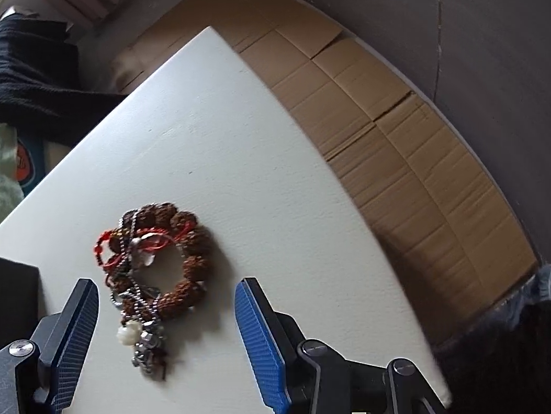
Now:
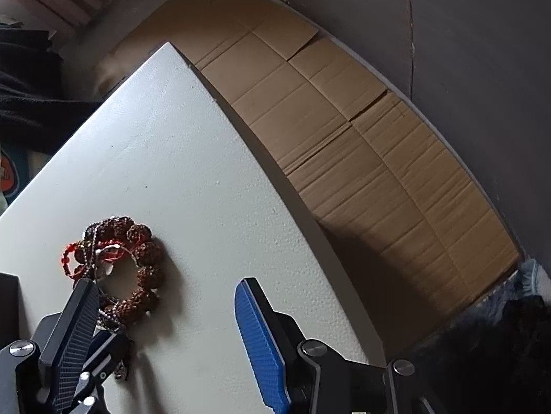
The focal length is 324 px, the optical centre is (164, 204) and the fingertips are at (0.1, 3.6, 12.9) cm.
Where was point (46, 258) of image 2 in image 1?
[71, 248]
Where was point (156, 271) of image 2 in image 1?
[205, 262]
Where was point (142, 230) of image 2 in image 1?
[189, 217]
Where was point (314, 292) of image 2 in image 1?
[379, 283]
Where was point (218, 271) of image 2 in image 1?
[276, 262]
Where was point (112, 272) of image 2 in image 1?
[152, 262]
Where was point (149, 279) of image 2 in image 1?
[198, 269]
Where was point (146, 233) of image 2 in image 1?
[193, 221]
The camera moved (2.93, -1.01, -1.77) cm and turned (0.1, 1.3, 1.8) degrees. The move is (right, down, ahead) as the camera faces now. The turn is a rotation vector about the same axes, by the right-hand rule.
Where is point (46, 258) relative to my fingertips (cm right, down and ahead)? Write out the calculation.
In image 1: (71, 248)
Lens distortion: too large to triangulate
Depth by eye ≈ 33.0 cm
Right of the camera ≈ -12.7 cm
Down from the camera ≈ 5.9 cm
From the fingertips = (right, down, depth) − fingertips = (-12.7, 5.9, 33.0) − (0.1, 3.6, 12.9) = (-12.8, 2.3, 20.1) cm
Between the fingers? no
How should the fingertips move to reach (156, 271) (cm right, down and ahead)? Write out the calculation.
In image 1: (205, 262)
Lens distortion: small
With the camera's turn undone = (205, 262) rotated by (-0.1, -1.3, -1.8) degrees = (199, 261)
Parallax in x = 199 − 156 = 43 px
Pixels from centre = 199 − 164 = 35 px
Depth = (focal length × move right − pixels from centre × move ahead) ÷ parallax = (324 × 2.93 − 35 × (-1.77)) ÷ 43 = (949.32 − (-61.95)) ÷ 43 = 1011.27 ÷ 43 = 23.5 cm
Right of the camera = (x − centre x) × depth ÷ focal length = (156 − 164) × 23.5 ÷ 324 = -0.6 cm
Down from the camera = (y − centre y) × depth ÷ focal length = (271 − 204) × 23.5 ÷ 324 = 4.9 cm
From the fingertips = (right, down, depth) − fingertips = (-0.6, 4.9, 23.5) − (0.1, 3.6, 12.9) = (-0.7, 1.3, 10.6) cm
Between the fingers? no
